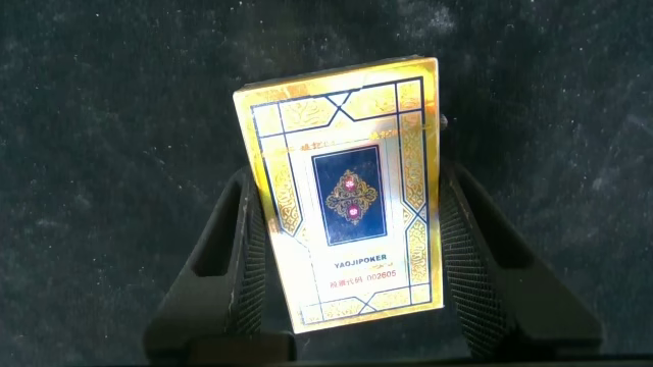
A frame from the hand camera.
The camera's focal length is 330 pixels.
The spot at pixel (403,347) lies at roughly 16 cm from the camera.
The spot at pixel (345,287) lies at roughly 13 cm from the camera.
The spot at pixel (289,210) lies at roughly 11 cm from the camera.
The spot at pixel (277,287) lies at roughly 15 cm from the camera.
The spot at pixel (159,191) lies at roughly 12 cm from the camera.
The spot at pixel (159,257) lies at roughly 13 cm from the camera.
